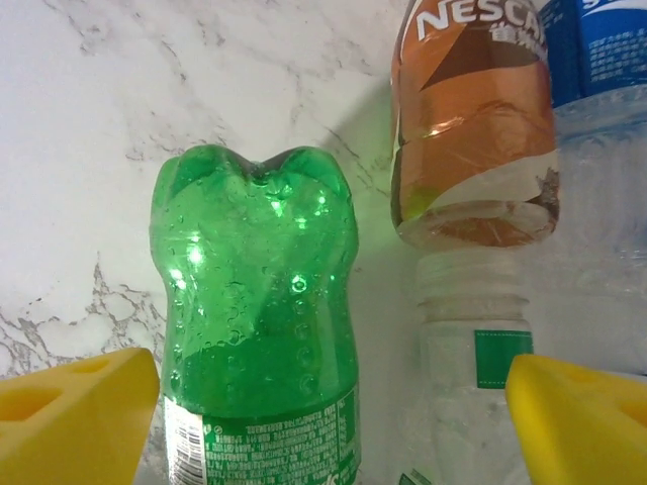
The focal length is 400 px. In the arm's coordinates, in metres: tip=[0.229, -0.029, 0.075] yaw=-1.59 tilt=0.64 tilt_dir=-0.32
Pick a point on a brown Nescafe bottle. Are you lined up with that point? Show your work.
Brown Nescafe bottle: at (470, 122)
Going straight down, the gripper lands at: (290, 327)
Error right in the image: about 0.046 m
Error up in the image: about 0.069 m
Image right, in the arm's axes = (cos(yaw), sin(yaw)) = (cos(-1.59), sin(-1.59)) = (-0.019, -1.000)
Image up, in the arm's axes = (-sin(yaw), cos(yaw)) = (1.000, -0.019)
Move = error right * image right + error up * image up = 0.046 * (-0.019, -1.000) + 0.069 * (1.000, -0.019) = (0.068, -0.047) m
Target = tip + move = (0.229, -0.029) + (0.068, -0.047) = (0.297, -0.076) m
Distance to move = sqrt(0.068^2 + (-0.047)^2) = 0.083 m
Lined up (within 0.02 m)? 0.083 >= 0.02, so no
